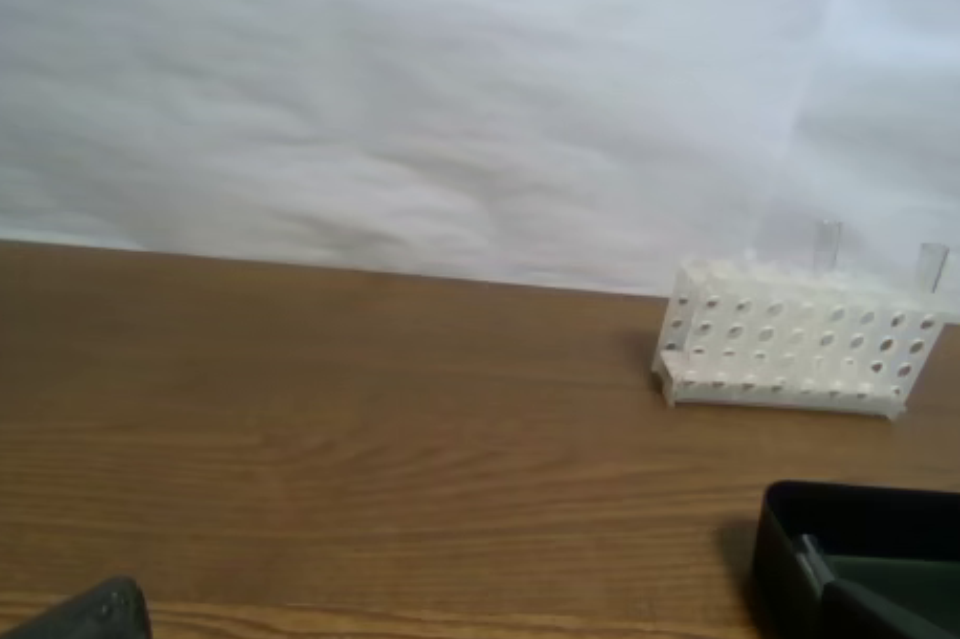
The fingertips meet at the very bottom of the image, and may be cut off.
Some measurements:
Q: Going 700 mm along the direction the fingers point: short of the rack at <793, 346> still?
A: No
Q: what sideways move puts the gripper in line with the rack at <793, 346>? No need to be exact. Use a full sentence.
A: Lining my fingers up with the rack at <793, 346> takes a sideways move of 209 mm to the right.
